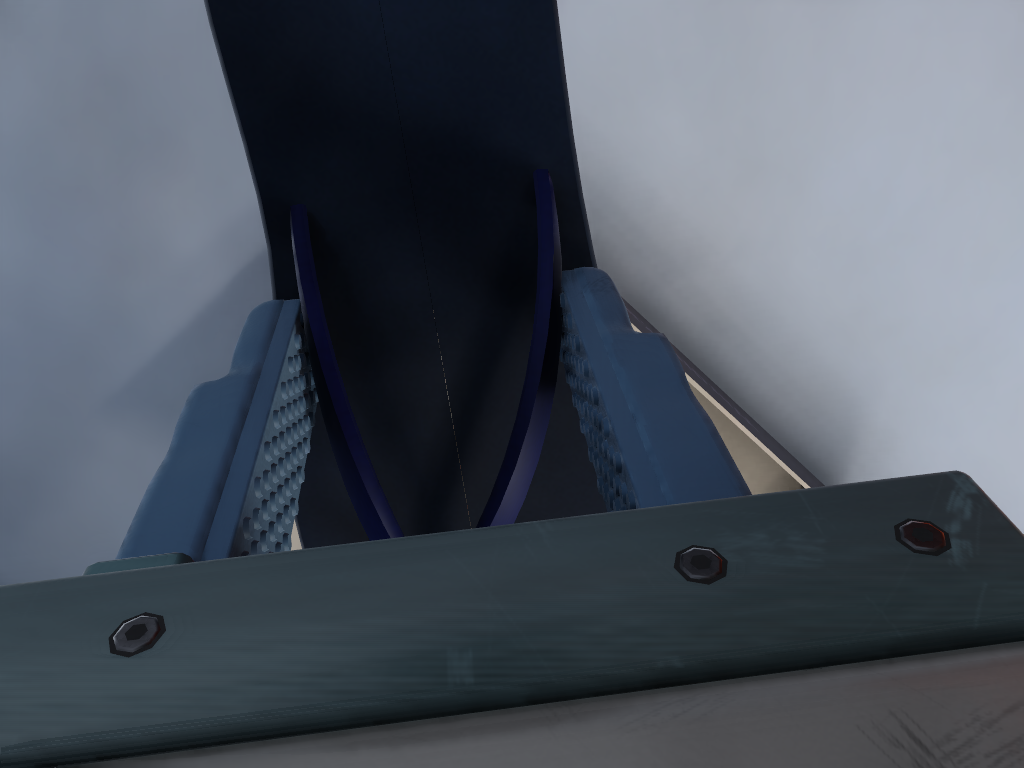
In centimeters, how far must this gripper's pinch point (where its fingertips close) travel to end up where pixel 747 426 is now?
19.1

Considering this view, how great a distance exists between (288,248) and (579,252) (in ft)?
0.195

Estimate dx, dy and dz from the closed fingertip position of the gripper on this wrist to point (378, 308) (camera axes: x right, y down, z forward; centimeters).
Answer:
(-1.3, -0.4, 0.4)

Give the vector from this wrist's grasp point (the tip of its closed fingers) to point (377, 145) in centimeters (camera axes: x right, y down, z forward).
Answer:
(-1.1, -3.5, -0.8)

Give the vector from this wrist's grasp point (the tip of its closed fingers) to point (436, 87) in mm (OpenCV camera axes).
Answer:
(1, -45, -11)

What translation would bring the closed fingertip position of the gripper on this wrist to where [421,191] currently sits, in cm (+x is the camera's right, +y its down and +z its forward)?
(-0.3, -2.7, -0.4)

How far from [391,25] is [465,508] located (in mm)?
105

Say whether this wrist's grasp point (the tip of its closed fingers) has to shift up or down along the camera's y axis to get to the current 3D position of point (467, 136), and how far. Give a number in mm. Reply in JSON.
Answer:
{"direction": "up", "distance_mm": 37}

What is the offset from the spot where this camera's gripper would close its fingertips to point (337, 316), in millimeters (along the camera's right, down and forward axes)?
(-21, -3, 4)

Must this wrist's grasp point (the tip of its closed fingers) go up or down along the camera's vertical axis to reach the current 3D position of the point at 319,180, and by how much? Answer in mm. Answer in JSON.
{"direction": "up", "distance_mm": 28}

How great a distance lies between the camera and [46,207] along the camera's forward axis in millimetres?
321

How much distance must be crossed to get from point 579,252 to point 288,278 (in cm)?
6.0

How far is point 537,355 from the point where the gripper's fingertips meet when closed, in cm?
2.6

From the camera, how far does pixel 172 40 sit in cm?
30.1

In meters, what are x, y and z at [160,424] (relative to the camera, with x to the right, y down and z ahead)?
(-0.160, 0.018, 0.360)

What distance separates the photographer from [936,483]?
7.9 cm

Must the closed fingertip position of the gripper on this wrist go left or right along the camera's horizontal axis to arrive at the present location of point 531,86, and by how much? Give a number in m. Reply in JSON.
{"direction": "right", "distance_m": 0.019}

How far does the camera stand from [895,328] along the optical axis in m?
0.372

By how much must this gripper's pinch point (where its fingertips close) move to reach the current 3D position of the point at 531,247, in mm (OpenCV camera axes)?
(20, -17, 2)

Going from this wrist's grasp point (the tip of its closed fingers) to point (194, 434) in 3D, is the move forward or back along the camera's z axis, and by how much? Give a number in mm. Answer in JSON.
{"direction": "back", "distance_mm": 45}
